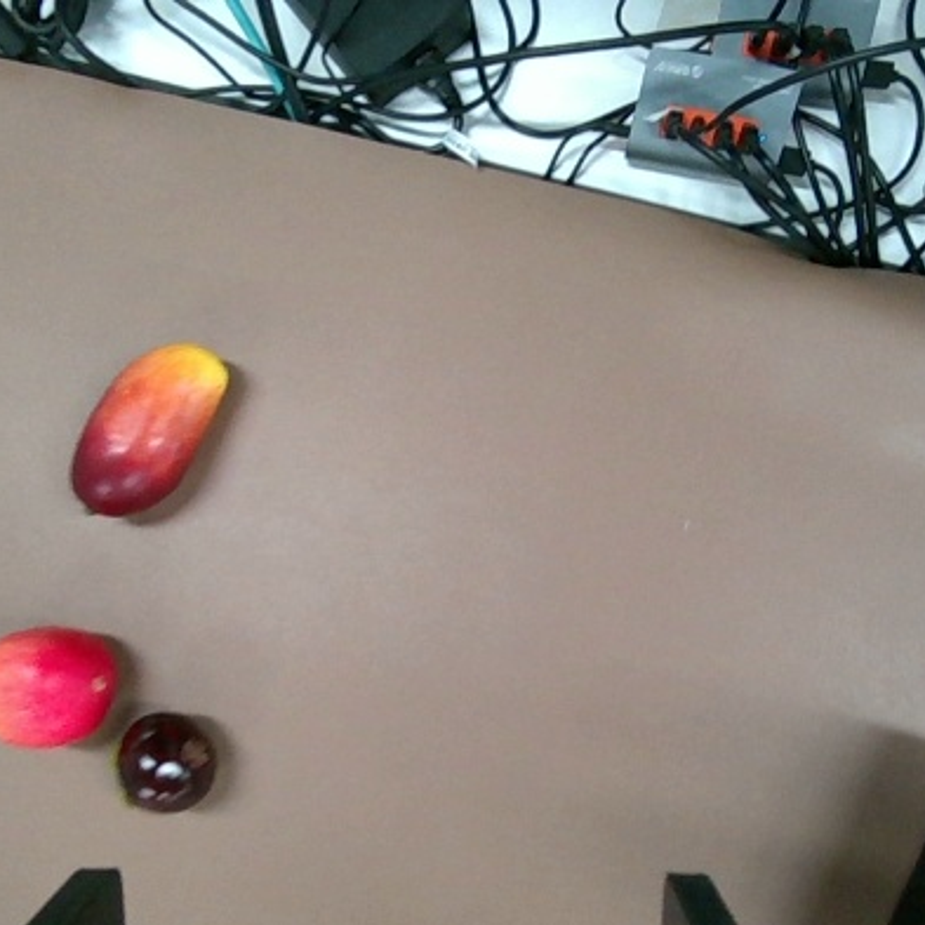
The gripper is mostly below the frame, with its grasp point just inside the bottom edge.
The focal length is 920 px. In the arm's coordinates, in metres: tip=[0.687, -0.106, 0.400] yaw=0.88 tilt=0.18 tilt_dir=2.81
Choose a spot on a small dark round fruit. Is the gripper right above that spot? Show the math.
Small dark round fruit: pixel (163, 761)
Where the gripper would land: (477, 726)
Gap right in the picture ≈ -0.183 m
Gap up in the picture ≈ -0.015 m
Picture right, in the arm's axes = (cos(yaw), sin(yaw)) = (cos(0.88), sin(0.88)) = (0.637, 0.771)
Picture up, in the arm's axes = (-sin(yaw), cos(yaw)) = (-0.771, 0.637)
Move = gap right × picture right + gap up × picture up = -0.183 × (0.637, 0.771) + (-0.015) × (-0.771, 0.637) = (-0.105, -0.151) m
Target = tip + move = (0.687, -0.106) + (-0.105, -0.151) = (0.582, -0.257) m
Length of the move = √((-0.105)² + (-0.151)²) = 0.184 m
Lined up (within 0.02 m)? 0.184 ≥ 0.02, so no
